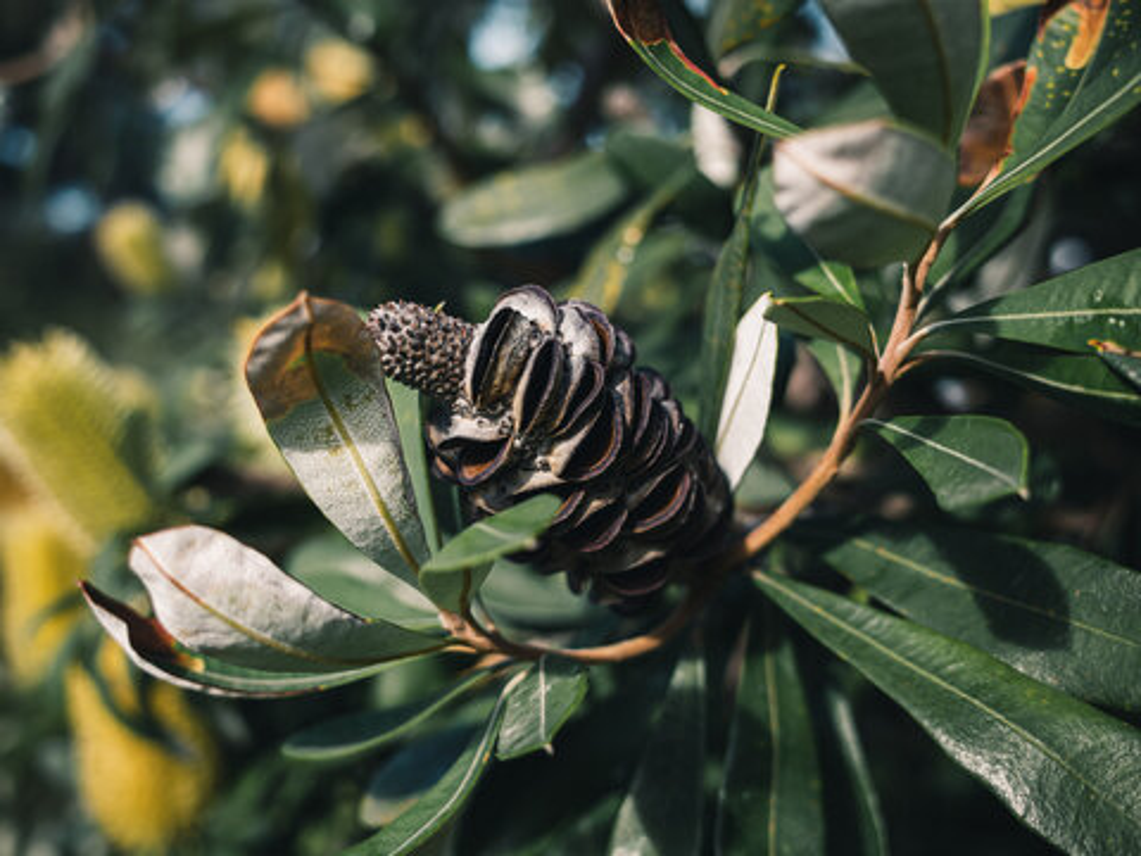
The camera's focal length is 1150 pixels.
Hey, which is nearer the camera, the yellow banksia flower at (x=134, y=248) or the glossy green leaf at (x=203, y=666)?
glossy green leaf
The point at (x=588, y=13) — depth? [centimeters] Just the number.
79.1
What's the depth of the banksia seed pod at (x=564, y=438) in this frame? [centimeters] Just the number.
27.2
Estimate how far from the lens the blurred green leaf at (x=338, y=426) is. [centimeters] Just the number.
26.5
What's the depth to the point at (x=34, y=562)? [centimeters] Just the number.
66.5
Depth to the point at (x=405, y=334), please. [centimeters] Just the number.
26.1
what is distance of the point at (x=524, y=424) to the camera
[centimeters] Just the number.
26.9
